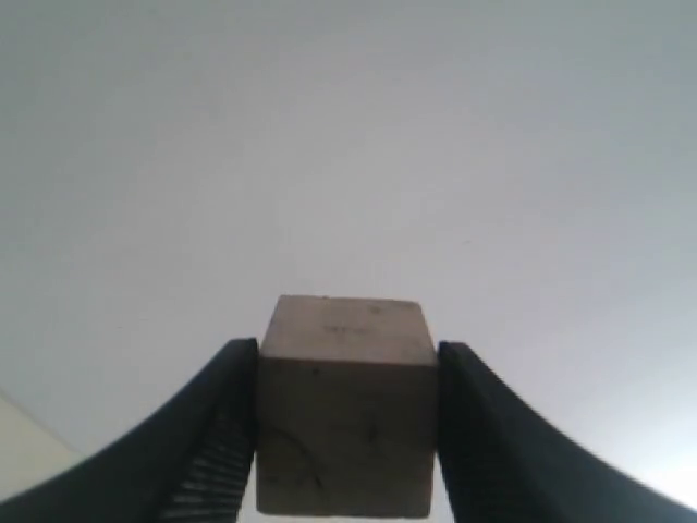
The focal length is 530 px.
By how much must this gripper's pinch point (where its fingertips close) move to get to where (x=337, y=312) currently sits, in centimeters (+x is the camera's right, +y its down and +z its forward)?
(-0.4, -1.3, 1.4)

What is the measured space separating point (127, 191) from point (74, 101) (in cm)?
8.2

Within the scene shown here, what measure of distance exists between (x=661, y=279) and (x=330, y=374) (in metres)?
0.47

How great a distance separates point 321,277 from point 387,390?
427 mm

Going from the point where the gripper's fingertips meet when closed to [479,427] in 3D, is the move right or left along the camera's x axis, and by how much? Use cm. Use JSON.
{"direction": "right", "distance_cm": 2.1}

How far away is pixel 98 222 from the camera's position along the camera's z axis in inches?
18.55

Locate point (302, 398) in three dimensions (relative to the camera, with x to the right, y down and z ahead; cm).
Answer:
(-0.7, 2.7, 8.9)

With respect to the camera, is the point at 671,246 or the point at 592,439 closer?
the point at 671,246

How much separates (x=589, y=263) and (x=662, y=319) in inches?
3.75

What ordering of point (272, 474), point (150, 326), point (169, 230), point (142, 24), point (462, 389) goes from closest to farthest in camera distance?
point (272, 474) → point (462, 389) → point (142, 24) → point (169, 230) → point (150, 326)

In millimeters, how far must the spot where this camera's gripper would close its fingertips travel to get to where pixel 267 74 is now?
329

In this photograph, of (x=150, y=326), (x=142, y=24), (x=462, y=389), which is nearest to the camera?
(x=462, y=389)

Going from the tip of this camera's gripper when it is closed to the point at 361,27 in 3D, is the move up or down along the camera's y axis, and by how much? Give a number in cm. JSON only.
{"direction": "up", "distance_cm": 18.2}

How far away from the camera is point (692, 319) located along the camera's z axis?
0.49 metres

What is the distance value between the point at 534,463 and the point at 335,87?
14.56 inches

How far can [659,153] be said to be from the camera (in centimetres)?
42.9

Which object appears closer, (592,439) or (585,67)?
(585,67)

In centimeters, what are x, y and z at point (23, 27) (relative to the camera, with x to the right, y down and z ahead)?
(-22.0, -14.3, 36.9)

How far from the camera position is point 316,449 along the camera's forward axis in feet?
0.25

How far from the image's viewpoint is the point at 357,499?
9.2 centimetres

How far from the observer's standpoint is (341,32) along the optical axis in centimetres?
38.9

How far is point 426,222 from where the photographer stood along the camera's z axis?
478mm

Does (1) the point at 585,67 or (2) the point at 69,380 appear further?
(2) the point at 69,380

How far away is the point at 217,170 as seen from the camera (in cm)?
44.8

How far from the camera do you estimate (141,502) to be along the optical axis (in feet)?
0.21

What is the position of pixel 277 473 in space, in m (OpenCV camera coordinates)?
(-0.009, 0.030, 0.069)

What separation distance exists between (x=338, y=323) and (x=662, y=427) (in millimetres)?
558
